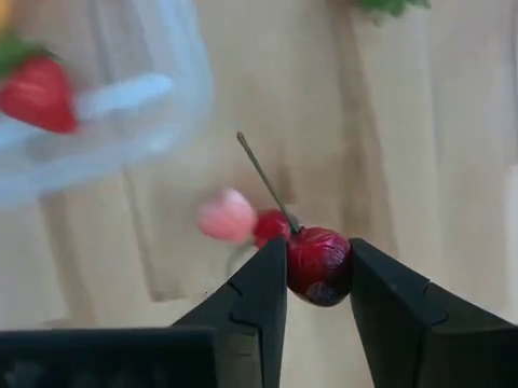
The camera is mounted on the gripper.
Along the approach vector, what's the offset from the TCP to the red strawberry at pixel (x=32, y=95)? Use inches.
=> 2.2 inches
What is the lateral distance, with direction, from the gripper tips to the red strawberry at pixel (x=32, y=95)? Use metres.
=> 0.121 metres to the left
